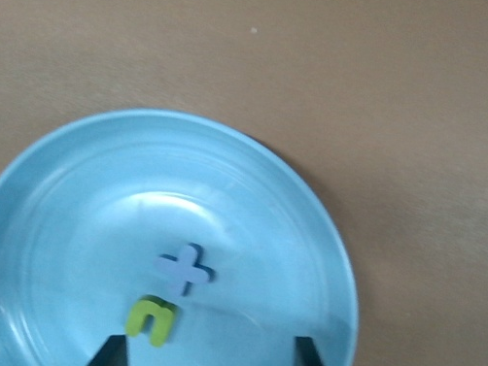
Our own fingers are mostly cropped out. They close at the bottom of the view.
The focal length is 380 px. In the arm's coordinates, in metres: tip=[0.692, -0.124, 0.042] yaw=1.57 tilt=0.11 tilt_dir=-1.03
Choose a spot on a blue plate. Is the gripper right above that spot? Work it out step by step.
Blue plate: pixel (36, 209)
Spot straight below the gripper: (221, 326)
Error right in the image ≈ -0.094 m
Error up in the image ≈ 0.066 m
Image right, in the arm's axes = (cos(yaw), sin(yaw)) = (cos(1.57), sin(1.57)) = (0.001, 1.000)
Image up, in the arm's axes = (-sin(yaw), cos(yaw)) = (-1.000, 0.001)
Move = error right * image right + error up * image up = -0.094 * (0.001, 1.000) + 0.066 * (-1.000, 0.001) = (-0.066, -0.094) m
Target = tip + move = (0.692, -0.124) + (-0.066, -0.094) = (0.626, -0.218) m
Distance to move = sqrt((-0.066)^2 + (-0.094)^2) = 0.115 m
Lined up (within 0.02 m)? 0.115 >= 0.02, so no
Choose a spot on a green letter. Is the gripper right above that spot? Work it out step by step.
Green letter: pixel (160, 325)
Spot straight below the gripper: (221, 326)
Error right in the image ≈ -0.032 m
Error up in the image ≈ 0.001 m
Image right, in the arm's axes = (cos(yaw), sin(yaw)) = (cos(1.57), sin(1.57)) = (0.001, 1.000)
Image up, in the arm's axes = (-sin(yaw), cos(yaw)) = (-1.000, 0.001)
Move = error right * image right + error up * image up = -0.032 * (0.001, 1.000) + 0.001 * (-1.000, 0.001) = (-0.001, -0.032) m
Target = tip + move = (0.692, -0.124) + (-0.001, -0.032) = (0.691, -0.156) m
Distance to move = sqrt((-0.001)^2 + (-0.032)^2) = 0.032 m
Lined up (within 0.02 m)? 0.032 >= 0.02, so no
